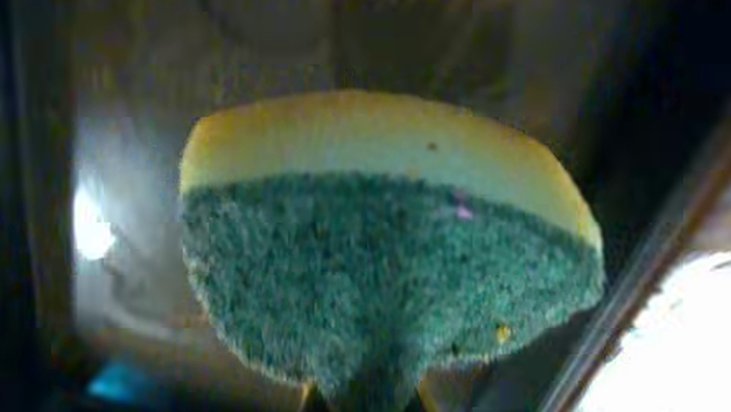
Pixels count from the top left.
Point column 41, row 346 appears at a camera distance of 220 mm.
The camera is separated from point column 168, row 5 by 156 mm.
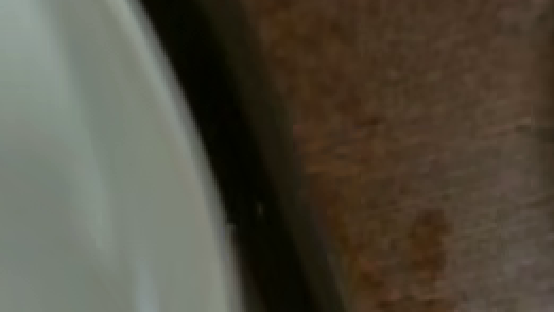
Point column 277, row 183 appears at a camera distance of 106 mm.
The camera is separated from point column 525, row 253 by 105 mm.
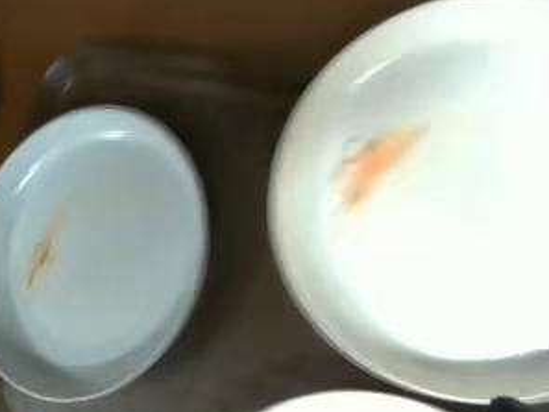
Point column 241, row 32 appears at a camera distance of 392 mm.
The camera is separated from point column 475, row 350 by 293 mm.
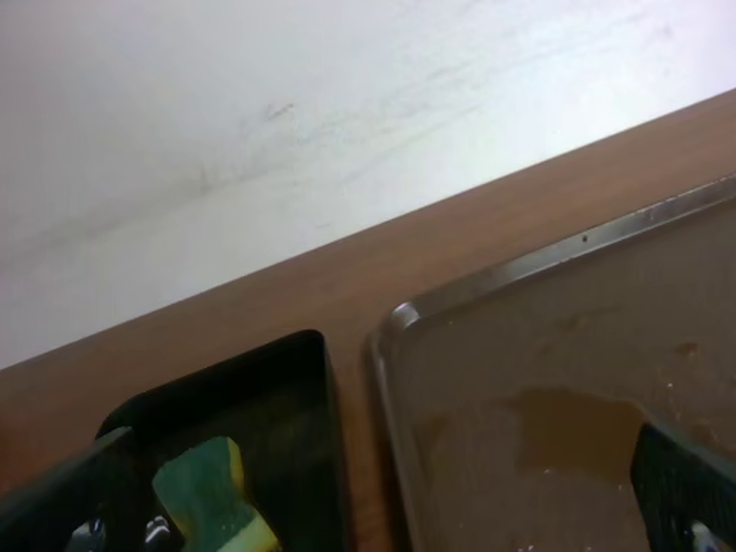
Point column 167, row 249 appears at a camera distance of 627 mm.
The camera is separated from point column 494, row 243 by 490 mm.
